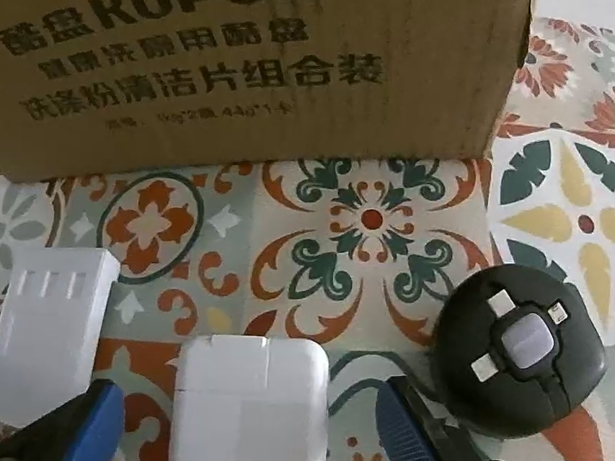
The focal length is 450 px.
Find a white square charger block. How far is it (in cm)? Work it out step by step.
Position in the image: (249, 415)
Edges: (172, 409), (328, 418)
Apparent span = √((328 - 172)² + (418 - 409)²) = 156 px
Actual span ≈ 4.4 cm
Depth = focal length · actual span / apparent span = 450 · 4.4 / 156 = 12.7 cm
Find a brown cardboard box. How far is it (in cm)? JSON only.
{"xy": [227, 10], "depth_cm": 10.9}
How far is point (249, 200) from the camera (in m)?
0.178
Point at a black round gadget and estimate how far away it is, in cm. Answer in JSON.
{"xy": [523, 352], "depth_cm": 10.6}
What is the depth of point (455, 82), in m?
0.123
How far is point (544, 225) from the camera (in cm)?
14.5
